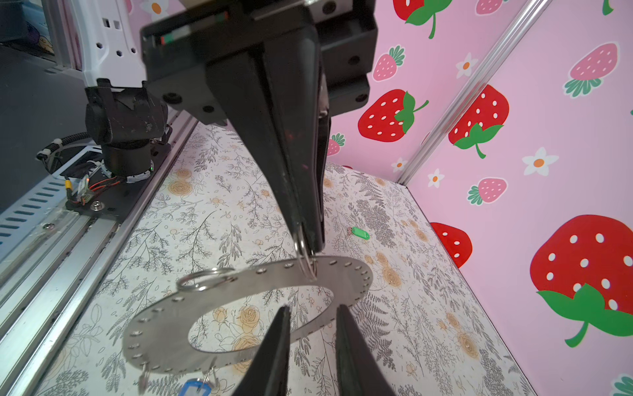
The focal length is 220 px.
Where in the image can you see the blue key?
[194,388]

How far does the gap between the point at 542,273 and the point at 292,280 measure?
619 millimetres

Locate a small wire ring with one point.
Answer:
(306, 255)

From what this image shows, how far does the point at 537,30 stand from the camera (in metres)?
0.56

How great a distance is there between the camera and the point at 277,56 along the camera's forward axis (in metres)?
0.08

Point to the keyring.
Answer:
[164, 329]

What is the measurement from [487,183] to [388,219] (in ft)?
0.92

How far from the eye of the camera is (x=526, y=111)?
54.9 cm

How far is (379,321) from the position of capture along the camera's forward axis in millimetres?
382

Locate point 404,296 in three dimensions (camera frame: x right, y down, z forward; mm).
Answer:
(184, 195, 446)

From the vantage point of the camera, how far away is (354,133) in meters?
0.74

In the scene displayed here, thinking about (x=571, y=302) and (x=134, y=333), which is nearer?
(x=134, y=333)

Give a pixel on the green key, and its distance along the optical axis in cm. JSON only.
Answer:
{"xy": [360, 233], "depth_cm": 53.2}

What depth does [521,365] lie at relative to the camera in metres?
0.46

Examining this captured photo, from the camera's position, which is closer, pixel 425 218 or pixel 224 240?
pixel 224 240

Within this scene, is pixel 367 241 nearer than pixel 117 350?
No

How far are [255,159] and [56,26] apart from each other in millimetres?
739

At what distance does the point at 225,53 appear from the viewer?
85mm

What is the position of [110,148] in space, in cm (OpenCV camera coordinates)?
(-30.4, -6.2, 33.2)

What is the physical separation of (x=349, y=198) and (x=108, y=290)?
50.5 centimetres

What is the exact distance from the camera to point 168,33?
0.09 meters
